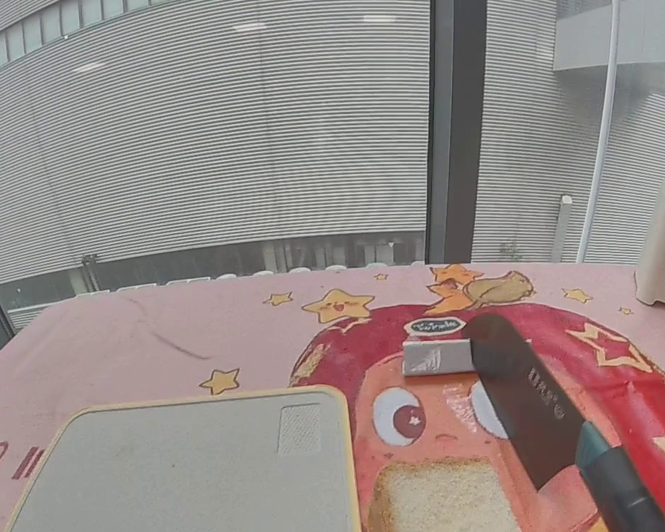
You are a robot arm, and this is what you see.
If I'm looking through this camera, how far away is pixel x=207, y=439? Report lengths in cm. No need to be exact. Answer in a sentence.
Relative to the camera, pixel x=207, y=439 sits at a depth of 26cm.
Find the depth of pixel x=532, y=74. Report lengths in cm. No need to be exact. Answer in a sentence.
The camera depth at pixel x=532, y=74 is 75cm.
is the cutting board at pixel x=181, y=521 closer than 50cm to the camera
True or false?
true
